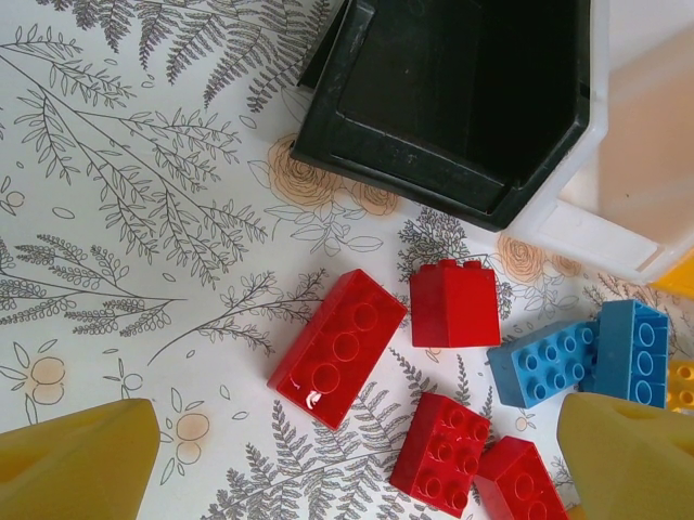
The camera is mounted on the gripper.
Sweeping the tipped red brick at (455, 303) closer to the long red brick at (336, 347): fingers go on which side of the tipped red brick at (455, 303), left or right, in the camera view?
Right.
To increase the gap between the long red brick at (336, 347) and the tipped red brick at (455, 303) by moving only the long red brick at (336, 347), do I sweep it left or right in the image?
Left.
